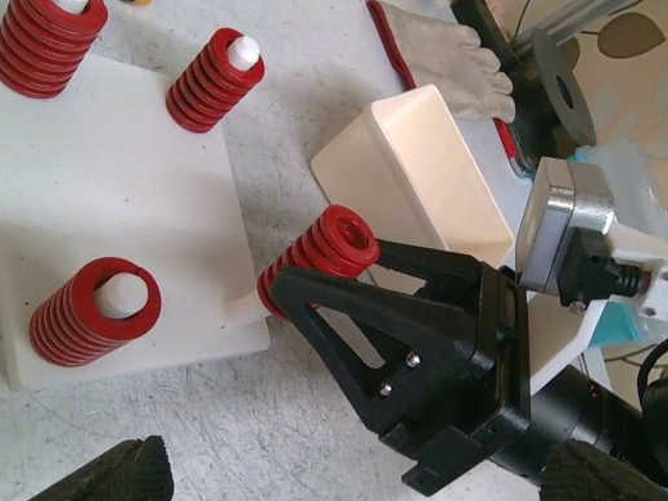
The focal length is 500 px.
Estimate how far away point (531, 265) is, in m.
0.193
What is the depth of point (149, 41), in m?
0.290
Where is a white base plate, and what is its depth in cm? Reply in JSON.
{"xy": [91, 175], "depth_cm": 22.8}
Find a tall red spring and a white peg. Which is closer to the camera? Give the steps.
Tall red spring: pixel (40, 44), depth ~ 18.5 cm
White peg: pixel (121, 297), depth ~ 16.4 cm
Compare the depths: 16.4 < 18.5
Answer: white peg
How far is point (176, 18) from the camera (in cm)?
31.1
